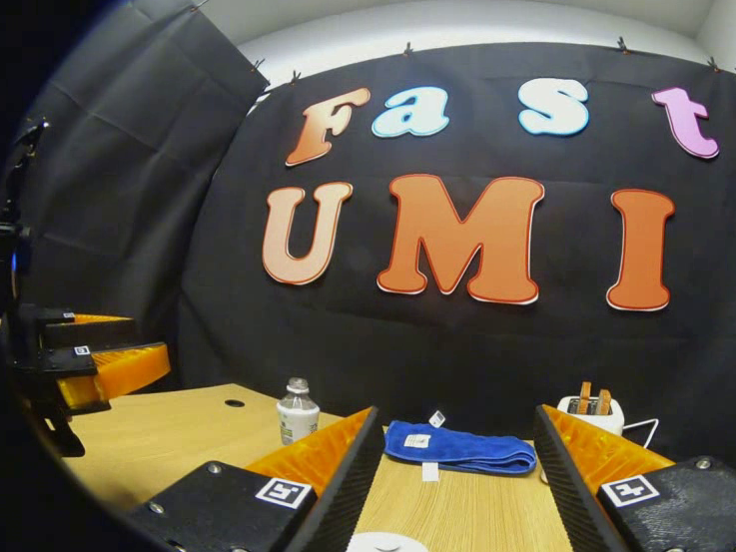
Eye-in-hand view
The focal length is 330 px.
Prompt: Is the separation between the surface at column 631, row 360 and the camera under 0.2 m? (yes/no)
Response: no

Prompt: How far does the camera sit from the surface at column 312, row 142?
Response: Roughly 0.987 m.

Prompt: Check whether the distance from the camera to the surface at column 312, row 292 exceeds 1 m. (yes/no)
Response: no

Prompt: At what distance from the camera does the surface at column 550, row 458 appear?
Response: Maybe 0.092 m.

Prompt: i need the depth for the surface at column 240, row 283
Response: Approximately 0.945 m.

